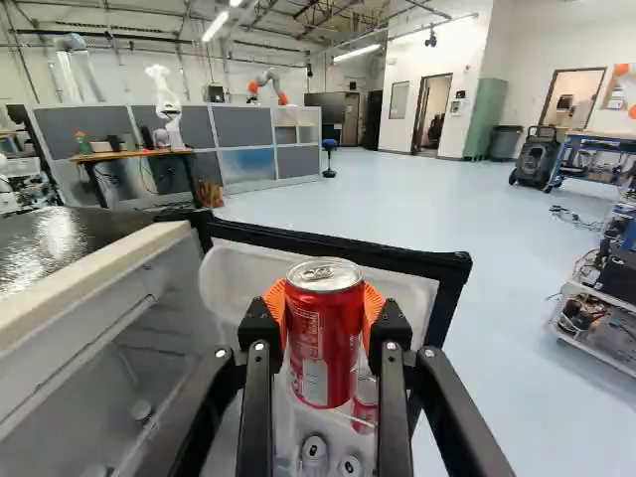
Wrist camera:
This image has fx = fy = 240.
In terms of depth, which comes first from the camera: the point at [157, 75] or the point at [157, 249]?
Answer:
the point at [157, 249]
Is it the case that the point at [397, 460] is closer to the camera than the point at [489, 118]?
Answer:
yes
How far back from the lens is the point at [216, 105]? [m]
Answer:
3.14 metres
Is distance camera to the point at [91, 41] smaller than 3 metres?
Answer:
no
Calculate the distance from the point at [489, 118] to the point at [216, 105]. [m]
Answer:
6.28 metres
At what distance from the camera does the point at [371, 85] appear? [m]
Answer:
7.82 metres
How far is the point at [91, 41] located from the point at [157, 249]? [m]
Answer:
8.93 metres
